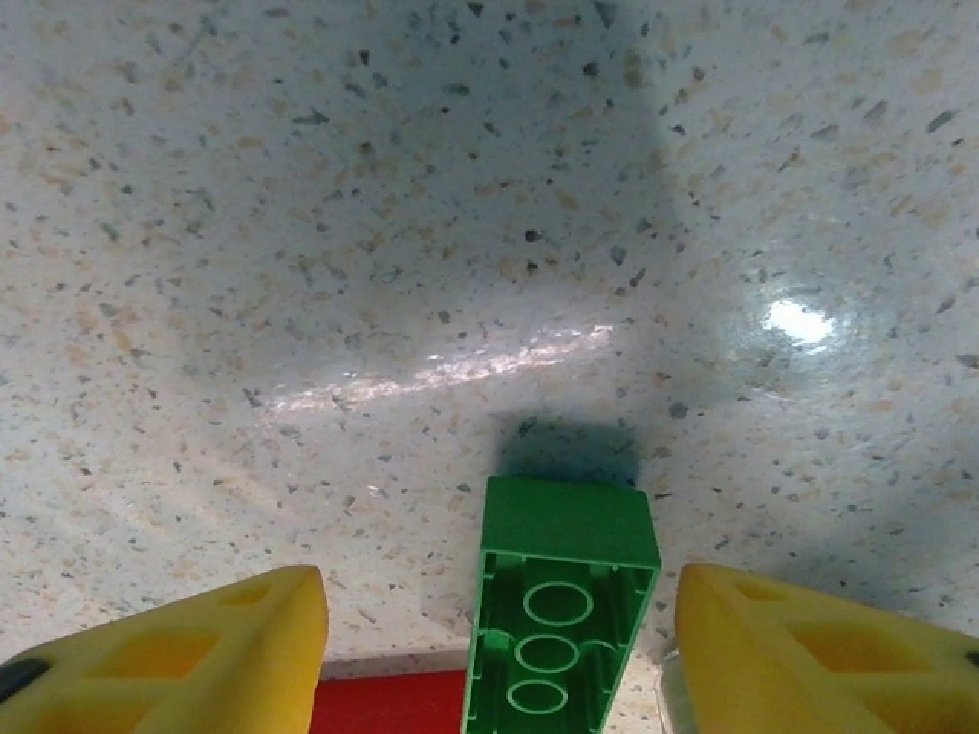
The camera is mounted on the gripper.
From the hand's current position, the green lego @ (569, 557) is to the right.
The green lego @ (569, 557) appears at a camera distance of 10.3 cm.
